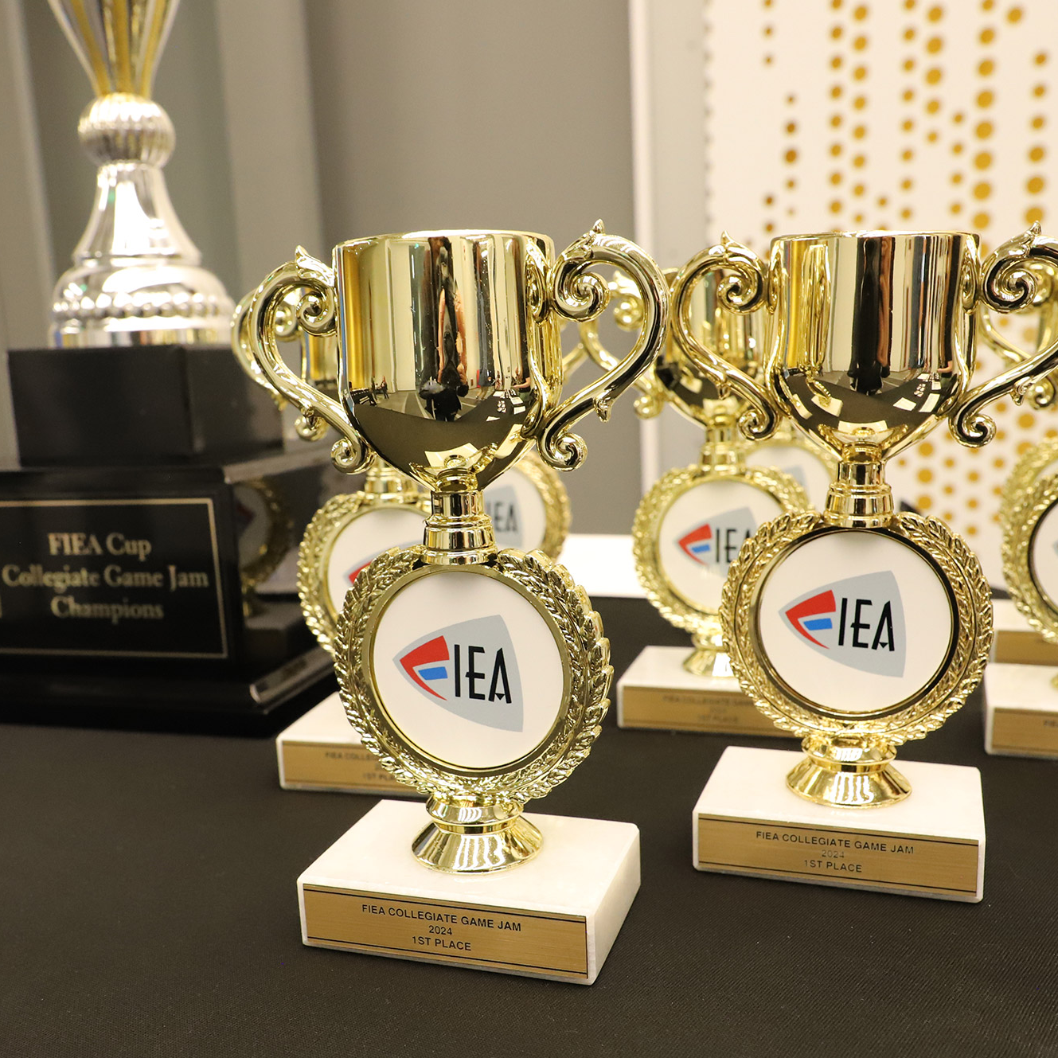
the trophy pedestal foot @ (474, 907) real-world length: 8.3 cm
the trophy stem @ (475, 836) real-world length: 3.2 cm
the gold trophy cup @ (467, 601) real-world length: 18.3 cm
the ornate scroll handle @ (585, 306) real-world length: 5.7 cm
the gold engraved plaque @ (447, 931) real-world length: 7.0 cm
the ornate scroll handle @ (585, 306) breadth: 2.8 cm
